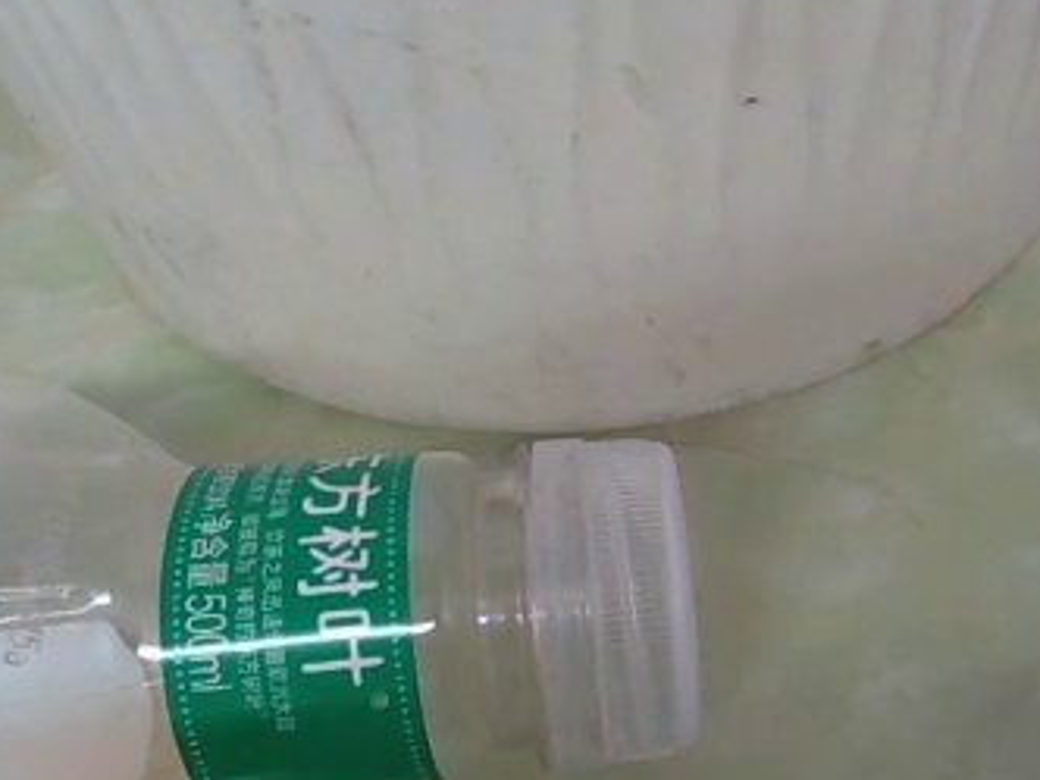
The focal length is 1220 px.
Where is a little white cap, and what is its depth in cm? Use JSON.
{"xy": [606, 509], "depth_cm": 14.3}
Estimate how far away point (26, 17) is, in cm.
15.6
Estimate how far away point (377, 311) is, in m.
0.184
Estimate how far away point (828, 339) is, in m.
0.204
